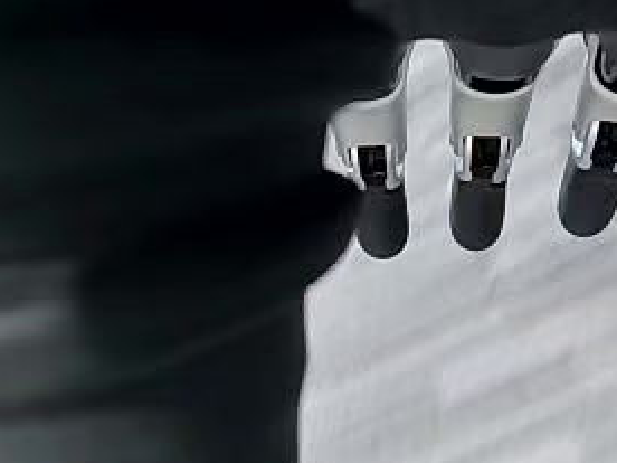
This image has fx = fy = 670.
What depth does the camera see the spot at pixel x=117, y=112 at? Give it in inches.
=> Close to 2.0 inches.
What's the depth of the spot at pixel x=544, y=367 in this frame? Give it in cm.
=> That's 50.2 centimetres.
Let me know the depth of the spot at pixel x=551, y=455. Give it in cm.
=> Maybe 47.9 centimetres.
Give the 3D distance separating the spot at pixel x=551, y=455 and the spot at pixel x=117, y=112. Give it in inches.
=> It comes to 19.8 inches.
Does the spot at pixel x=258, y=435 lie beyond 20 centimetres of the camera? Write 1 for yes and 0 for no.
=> 0
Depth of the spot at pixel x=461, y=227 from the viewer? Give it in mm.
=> I'd say 197 millimetres.
